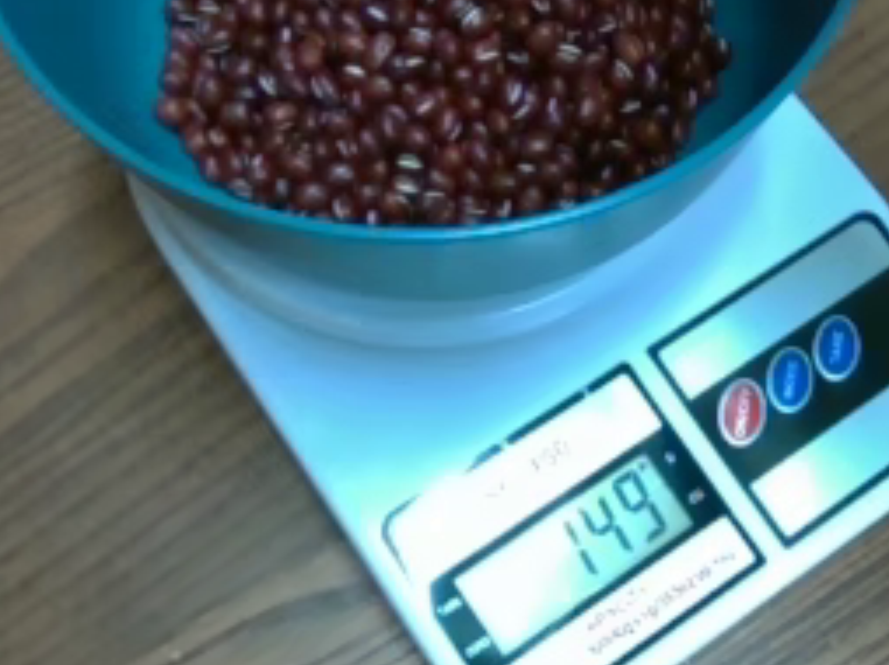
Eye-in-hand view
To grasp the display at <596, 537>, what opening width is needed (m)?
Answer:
0.021 m.
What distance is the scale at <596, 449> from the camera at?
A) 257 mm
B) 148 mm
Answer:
A
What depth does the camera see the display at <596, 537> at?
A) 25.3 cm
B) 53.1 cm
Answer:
A
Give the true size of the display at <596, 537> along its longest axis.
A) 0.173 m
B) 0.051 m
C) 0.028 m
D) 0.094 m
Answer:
B
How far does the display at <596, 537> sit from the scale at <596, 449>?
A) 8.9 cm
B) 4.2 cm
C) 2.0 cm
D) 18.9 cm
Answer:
C
